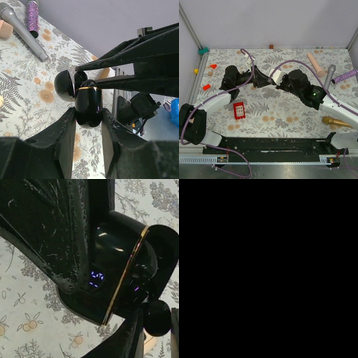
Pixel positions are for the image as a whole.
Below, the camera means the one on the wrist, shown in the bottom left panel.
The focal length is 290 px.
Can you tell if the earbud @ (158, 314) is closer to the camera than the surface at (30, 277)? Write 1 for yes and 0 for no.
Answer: 1
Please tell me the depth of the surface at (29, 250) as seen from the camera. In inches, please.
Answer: 4.8 inches.
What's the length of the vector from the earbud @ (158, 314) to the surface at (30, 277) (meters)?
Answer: 0.270 meters.
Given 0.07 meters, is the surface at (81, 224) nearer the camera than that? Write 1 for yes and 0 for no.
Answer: 0
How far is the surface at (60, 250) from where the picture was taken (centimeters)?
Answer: 11.8 centimeters.
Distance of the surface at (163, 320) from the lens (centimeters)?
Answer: 13.7 centimeters.
